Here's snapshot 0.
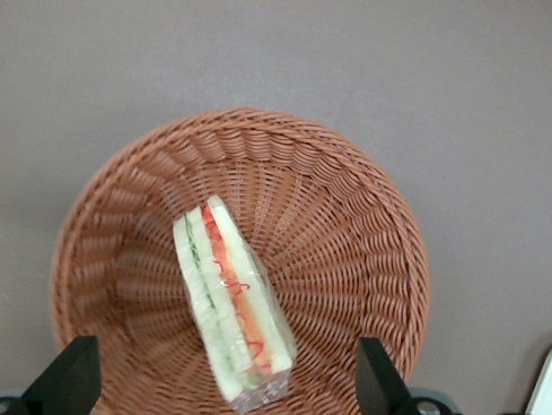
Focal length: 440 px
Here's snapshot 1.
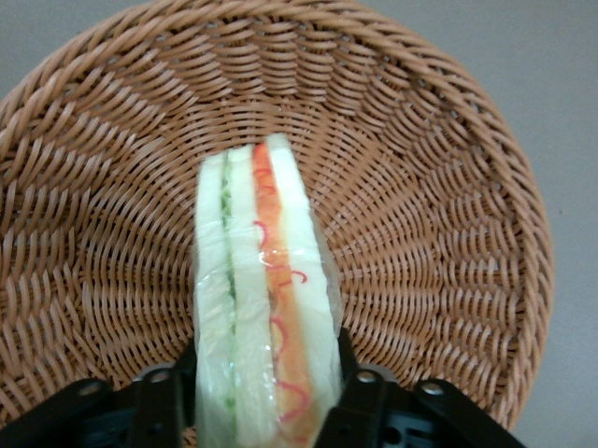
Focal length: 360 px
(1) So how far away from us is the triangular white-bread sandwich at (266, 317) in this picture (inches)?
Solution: 4.8
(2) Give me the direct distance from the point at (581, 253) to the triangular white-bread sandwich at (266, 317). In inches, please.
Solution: 9.6
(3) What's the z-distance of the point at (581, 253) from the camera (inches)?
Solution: 9.9
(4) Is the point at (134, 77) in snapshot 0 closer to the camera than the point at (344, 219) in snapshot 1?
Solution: No
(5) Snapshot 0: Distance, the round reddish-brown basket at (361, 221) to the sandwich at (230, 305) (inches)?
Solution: 5.5
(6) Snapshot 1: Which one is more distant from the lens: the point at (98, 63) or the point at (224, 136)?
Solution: point at (224, 136)
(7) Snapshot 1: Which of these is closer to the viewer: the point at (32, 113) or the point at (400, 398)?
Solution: point at (400, 398)
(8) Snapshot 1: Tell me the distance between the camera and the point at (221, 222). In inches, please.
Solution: 5.5
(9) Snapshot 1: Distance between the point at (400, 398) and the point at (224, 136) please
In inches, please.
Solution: 6.3
